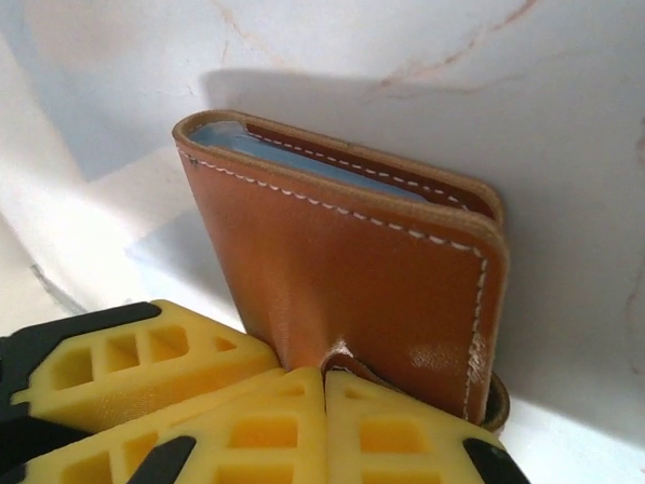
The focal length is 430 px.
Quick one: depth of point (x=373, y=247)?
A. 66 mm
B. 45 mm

A

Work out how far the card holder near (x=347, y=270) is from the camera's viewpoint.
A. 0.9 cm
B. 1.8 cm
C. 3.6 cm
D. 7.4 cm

D

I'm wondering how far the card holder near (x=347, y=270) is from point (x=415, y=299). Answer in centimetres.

1.3 cm

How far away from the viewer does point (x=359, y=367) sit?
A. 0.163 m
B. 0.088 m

B

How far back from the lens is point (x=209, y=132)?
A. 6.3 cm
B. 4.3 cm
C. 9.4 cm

C

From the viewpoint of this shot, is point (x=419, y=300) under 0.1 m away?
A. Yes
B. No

A

